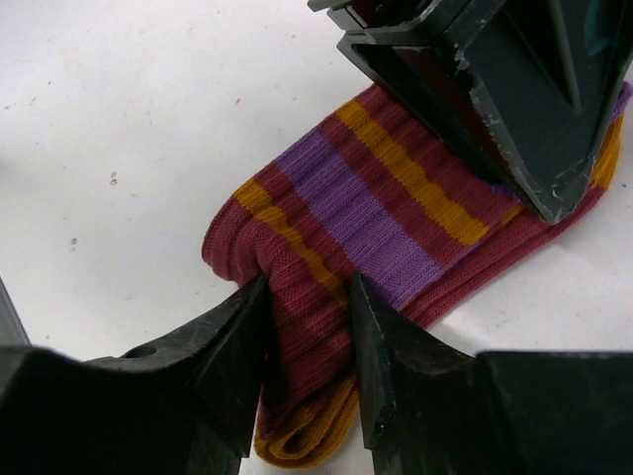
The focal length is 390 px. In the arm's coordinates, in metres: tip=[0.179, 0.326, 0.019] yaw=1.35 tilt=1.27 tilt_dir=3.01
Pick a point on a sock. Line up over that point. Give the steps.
Sock: at (368, 195)
Where the gripper would land: (310, 283)
Gap right in the image ~ 0.025 m
Gap up in the image ~ 0.030 m
Image right, in the arm's axes = (cos(yaw), sin(yaw)) = (cos(1.35), sin(1.35)) = (0.219, 0.976)
Image up, in the arm's axes = (-sin(yaw), cos(yaw)) = (-0.976, 0.219)
Move = gap right * image right + gap up * image up = 0.025 * (0.219, 0.976) + 0.030 * (-0.976, 0.219) = (-0.024, 0.031) m
Target = tip + move = (0.179, 0.326) + (-0.024, 0.031) = (0.155, 0.357) m
Length of the move = sqrt((-0.024)**2 + 0.031**2) = 0.039 m
Lined up already (within 0.02 m)? 0.039 >= 0.02, so no
